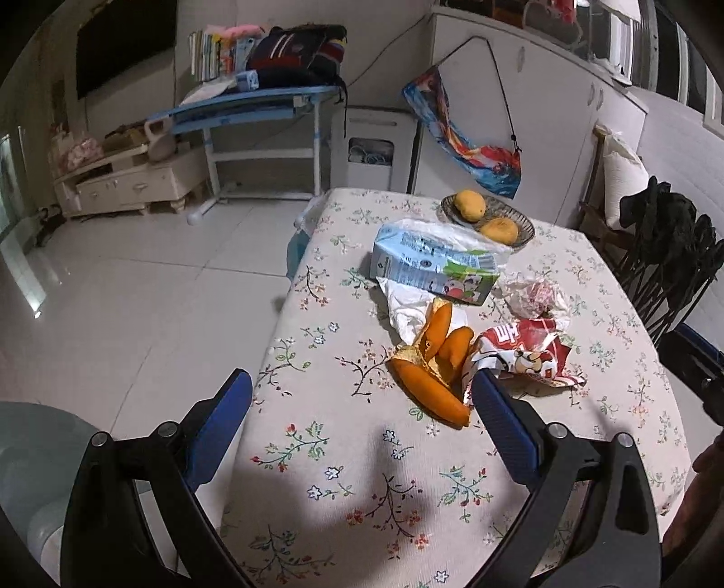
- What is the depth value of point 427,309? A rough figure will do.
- ~24 cm
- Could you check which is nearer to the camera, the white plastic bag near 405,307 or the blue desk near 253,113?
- The white plastic bag
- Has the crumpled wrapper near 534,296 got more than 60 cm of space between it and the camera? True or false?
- False
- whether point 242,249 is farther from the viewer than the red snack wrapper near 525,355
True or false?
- True
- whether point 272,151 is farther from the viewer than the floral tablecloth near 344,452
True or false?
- True
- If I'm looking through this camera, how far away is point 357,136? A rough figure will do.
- ~104 cm
